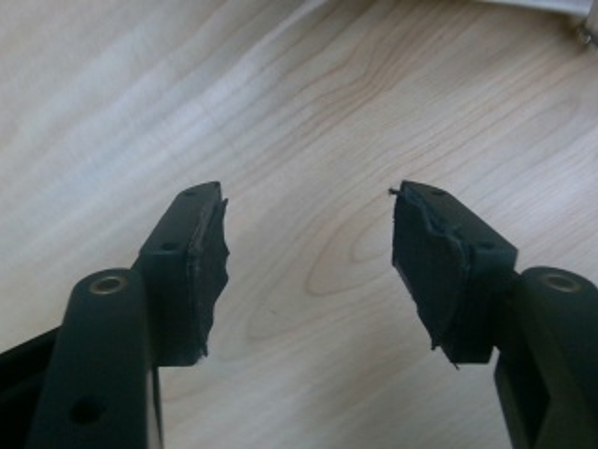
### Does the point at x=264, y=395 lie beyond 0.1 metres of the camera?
Yes

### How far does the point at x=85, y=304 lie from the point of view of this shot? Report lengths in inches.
Its depth is about 2.7 inches.

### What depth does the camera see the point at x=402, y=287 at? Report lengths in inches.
Somewhere near 6.2 inches.

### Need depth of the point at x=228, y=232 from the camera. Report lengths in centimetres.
It's about 16.2 centimetres away.

